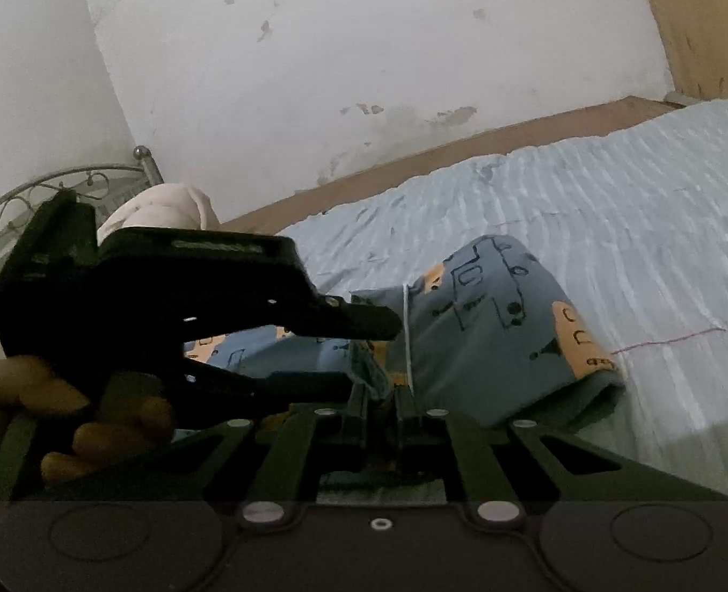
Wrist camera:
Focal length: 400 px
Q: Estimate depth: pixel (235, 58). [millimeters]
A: 1412 millimeters
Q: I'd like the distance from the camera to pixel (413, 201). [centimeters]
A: 52.5 centimeters
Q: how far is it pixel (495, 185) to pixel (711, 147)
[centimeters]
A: 27.1 centimeters
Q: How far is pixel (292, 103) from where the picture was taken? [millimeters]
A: 1458 millimeters
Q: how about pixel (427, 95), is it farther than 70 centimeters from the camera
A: yes
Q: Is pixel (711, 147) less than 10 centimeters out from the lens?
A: no
